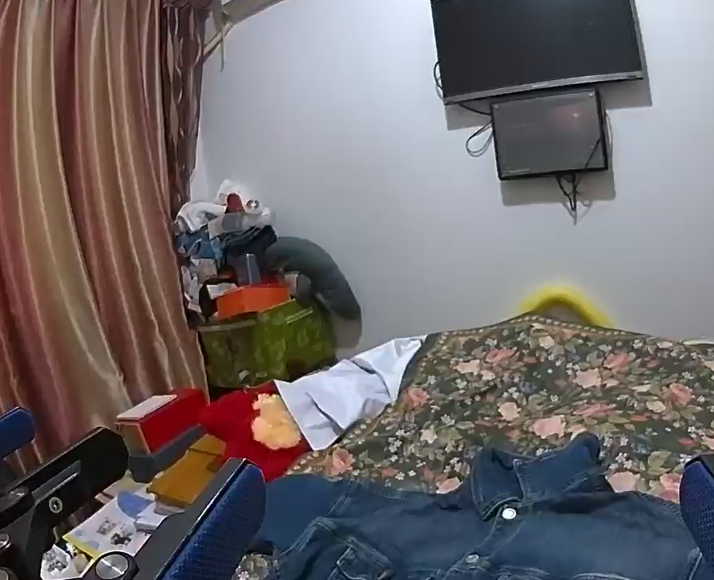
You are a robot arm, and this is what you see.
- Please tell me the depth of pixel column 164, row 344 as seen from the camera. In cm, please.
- 202 centimeters.
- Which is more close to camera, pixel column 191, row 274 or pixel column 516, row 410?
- Pixel column 516, row 410.
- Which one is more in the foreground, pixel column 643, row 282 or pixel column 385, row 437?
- Pixel column 385, row 437.
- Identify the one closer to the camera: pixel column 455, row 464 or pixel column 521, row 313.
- Pixel column 455, row 464.
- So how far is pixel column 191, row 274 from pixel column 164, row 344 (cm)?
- 33 centimeters.
